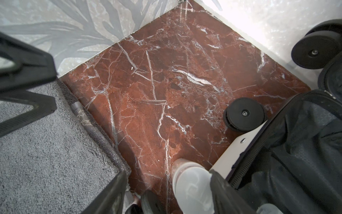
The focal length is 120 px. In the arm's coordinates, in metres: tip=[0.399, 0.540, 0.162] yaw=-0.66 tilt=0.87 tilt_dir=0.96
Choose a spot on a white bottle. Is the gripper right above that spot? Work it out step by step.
White bottle: at (193, 187)
Spot straight below the gripper: (169, 168)
Offset right in the image ≈ 0.022 m
Offset up in the image ≈ -0.007 m
Image right, in the arm's axes = (cos(yaw), sin(yaw)) = (cos(-0.66), sin(-0.66)) = (0.790, -0.613)
Image up, in the arm's axes = (-sin(yaw), cos(yaw)) = (0.613, 0.790)
Move = offset right * image right + offset up * image up = 0.022 * (0.790, -0.613) + (-0.007) * (0.613, 0.790) = (0.013, -0.019) m
New position = tip + move = (0.399, 0.540) + (0.013, -0.019) = (0.412, 0.521) m
Length of the move = sqrt(0.013^2 + (-0.019)^2) = 0.023 m
Lined up (within 0.02 m)? 0.023 >= 0.02, so no
